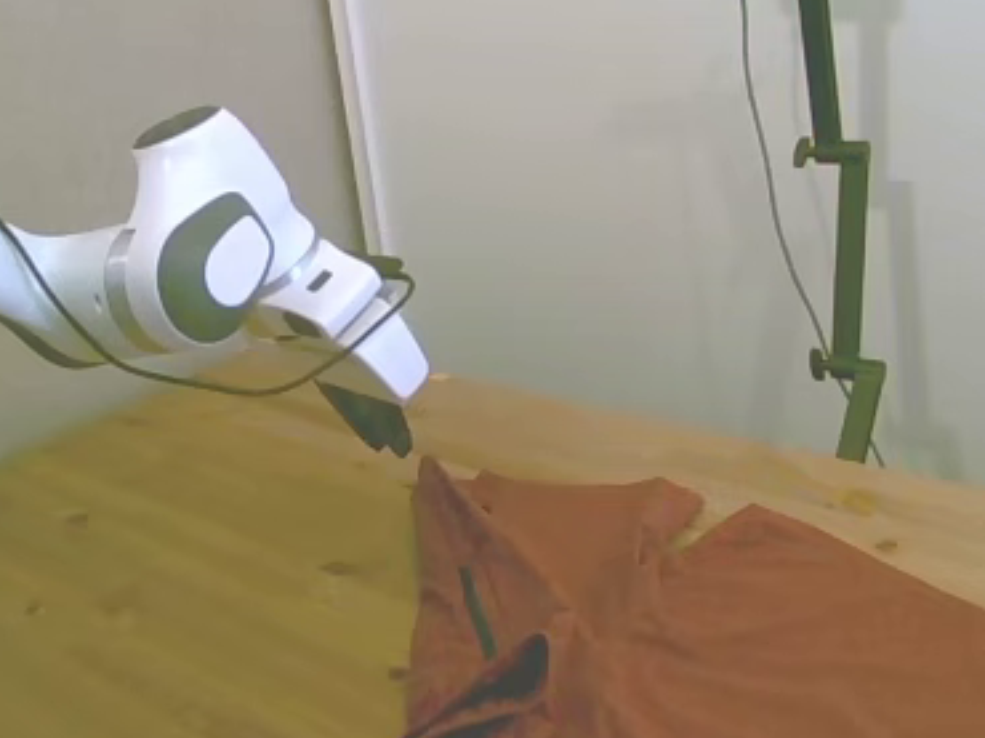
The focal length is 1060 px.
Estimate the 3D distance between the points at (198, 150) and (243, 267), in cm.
8.9
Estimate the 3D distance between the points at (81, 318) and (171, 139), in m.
0.14
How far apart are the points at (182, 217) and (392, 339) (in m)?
0.18
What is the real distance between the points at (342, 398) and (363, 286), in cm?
15.7
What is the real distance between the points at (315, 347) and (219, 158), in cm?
18.6
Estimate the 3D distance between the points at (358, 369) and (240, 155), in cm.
18.6
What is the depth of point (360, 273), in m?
0.79
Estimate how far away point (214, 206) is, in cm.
72.0
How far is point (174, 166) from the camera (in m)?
0.73
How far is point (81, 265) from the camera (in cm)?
72.7
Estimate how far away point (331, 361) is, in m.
0.84
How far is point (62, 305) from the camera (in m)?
0.73
